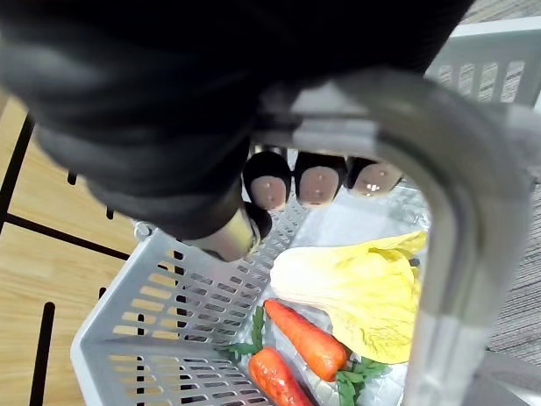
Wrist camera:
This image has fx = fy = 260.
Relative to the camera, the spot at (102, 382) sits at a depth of 7.8in.
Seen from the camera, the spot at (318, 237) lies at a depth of 14.6in.
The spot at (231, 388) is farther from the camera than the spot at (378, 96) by 9.0in.
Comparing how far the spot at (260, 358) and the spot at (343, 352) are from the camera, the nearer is the spot at (343, 352).
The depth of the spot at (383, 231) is 12.8in.
